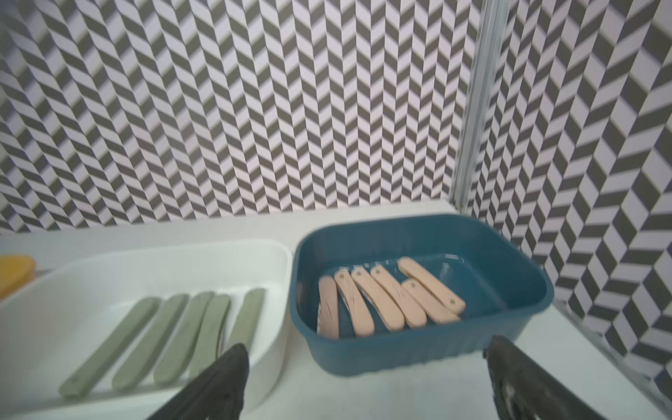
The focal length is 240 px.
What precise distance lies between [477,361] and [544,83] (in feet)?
1.200

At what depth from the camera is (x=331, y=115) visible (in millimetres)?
457

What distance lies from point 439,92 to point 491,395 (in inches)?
18.15

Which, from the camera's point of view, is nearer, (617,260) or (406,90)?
(617,260)

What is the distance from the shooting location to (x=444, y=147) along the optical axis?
0.514 meters

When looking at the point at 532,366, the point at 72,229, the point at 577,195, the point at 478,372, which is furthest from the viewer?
the point at 72,229

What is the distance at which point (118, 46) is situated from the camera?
369 mm

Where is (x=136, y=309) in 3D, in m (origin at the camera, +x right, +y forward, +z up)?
(-0.232, 0.257, -0.095)

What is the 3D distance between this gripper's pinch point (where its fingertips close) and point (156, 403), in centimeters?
14.4

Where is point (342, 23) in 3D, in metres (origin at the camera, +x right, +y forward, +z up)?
(-0.008, 0.399, 0.307)

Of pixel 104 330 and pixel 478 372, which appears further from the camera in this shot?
pixel 104 330

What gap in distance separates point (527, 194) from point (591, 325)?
18.3 cm

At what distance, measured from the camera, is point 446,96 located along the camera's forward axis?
472mm

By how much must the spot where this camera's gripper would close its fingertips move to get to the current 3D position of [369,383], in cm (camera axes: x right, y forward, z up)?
(1.4, 11.1, -8.5)

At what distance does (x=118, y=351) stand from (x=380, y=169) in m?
0.463

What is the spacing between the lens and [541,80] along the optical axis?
0.342m

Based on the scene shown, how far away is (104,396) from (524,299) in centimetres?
39.4

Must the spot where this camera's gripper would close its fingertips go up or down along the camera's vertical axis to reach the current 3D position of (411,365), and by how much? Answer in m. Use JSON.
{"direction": "down", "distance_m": 0.078}

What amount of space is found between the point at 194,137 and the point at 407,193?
447 millimetres

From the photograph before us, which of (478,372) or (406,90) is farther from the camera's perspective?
(406,90)

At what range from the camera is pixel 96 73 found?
37.7 centimetres

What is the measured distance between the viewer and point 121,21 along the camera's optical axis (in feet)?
1.173

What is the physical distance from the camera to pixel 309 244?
291mm

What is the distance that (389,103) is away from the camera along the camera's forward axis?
0.462 m

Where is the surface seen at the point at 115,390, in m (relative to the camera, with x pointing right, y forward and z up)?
(-0.192, 0.193, -0.133)

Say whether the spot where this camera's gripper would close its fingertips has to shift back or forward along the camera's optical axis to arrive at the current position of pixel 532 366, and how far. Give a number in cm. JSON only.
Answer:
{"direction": "back", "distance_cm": 2.1}

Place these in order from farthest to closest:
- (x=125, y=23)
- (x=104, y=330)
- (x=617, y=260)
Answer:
(x=125, y=23) → (x=617, y=260) → (x=104, y=330)
